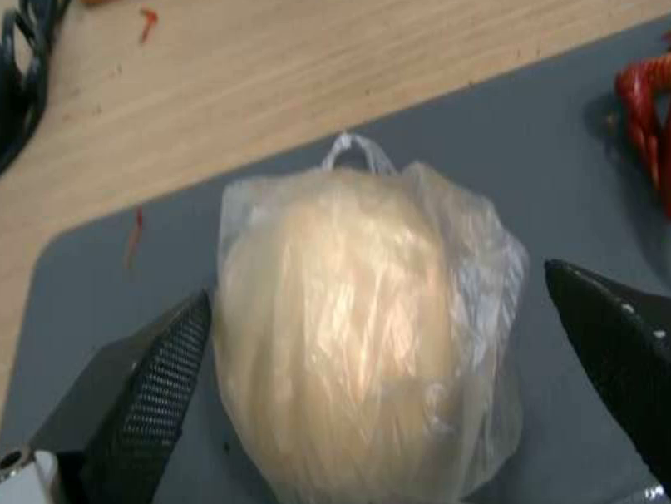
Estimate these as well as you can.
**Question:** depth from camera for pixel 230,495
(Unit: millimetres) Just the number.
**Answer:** 140

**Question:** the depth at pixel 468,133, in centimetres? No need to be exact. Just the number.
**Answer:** 20

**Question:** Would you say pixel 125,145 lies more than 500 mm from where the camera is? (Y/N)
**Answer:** N.

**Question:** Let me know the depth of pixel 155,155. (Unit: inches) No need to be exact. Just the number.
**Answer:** 9

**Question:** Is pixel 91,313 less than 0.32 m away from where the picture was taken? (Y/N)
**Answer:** Y.

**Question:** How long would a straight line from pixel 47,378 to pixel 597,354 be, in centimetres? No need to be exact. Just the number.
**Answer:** 20

